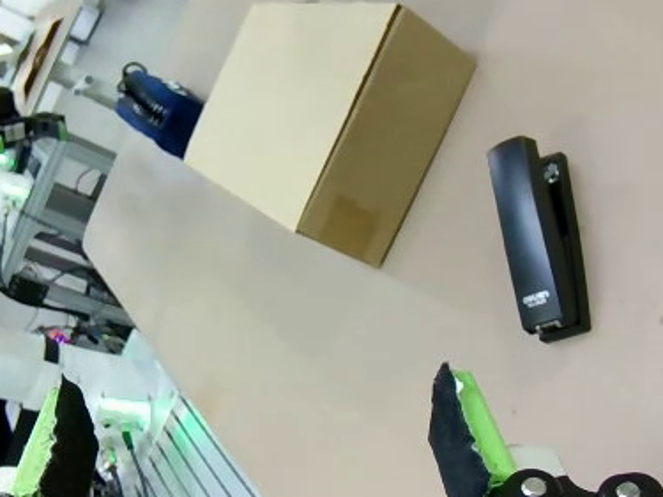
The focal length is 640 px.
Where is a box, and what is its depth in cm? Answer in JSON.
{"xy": [333, 99], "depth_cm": 46.9}
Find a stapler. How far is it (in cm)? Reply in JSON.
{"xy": [529, 183], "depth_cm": 34.6}
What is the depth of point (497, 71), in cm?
45.7
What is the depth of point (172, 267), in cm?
79.2
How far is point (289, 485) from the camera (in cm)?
48.4
